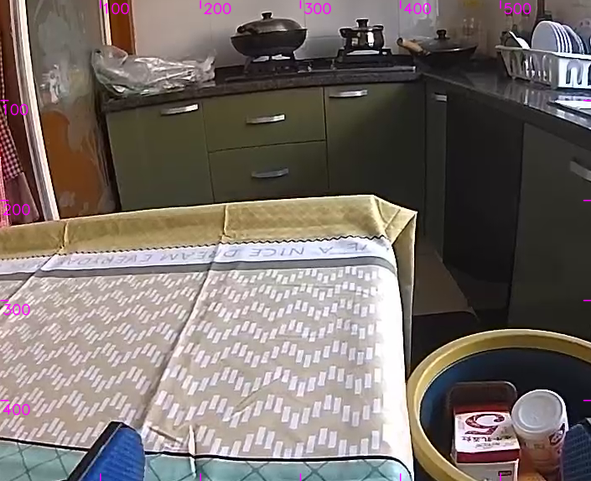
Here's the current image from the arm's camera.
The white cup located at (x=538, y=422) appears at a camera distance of 0.36 m.
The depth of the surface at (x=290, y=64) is 2.09 m.
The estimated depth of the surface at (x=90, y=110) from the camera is 1.84 m.
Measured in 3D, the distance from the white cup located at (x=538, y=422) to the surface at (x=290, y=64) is 1.96 m.
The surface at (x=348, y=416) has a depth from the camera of 0.33 m.
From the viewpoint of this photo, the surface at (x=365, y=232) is 0.62 m away.
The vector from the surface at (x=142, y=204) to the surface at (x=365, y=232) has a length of 1.63 m.
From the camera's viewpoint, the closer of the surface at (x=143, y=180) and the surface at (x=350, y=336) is the surface at (x=350, y=336).
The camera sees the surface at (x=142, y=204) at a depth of 2.07 m.
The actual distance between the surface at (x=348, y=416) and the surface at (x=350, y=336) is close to 0.10 m.
